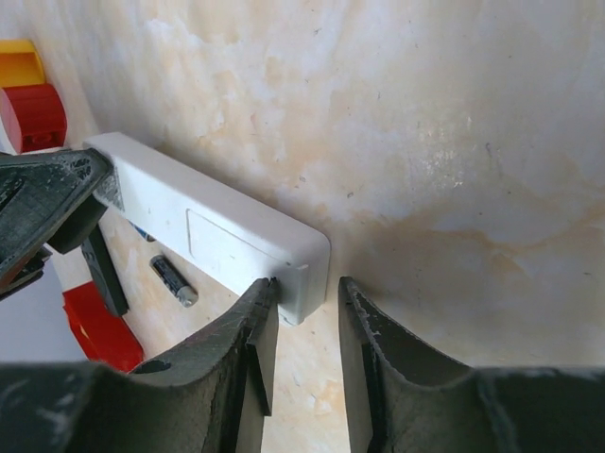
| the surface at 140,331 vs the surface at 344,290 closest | The surface at 344,290 |
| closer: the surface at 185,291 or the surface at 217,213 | The surface at 217,213 |
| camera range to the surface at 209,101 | 17.6 cm |
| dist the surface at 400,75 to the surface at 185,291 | 19.0 cm |
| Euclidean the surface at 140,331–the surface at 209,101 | 27.4 cm |
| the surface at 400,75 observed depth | 10.8 cm |
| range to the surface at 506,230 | 10.1 cm |
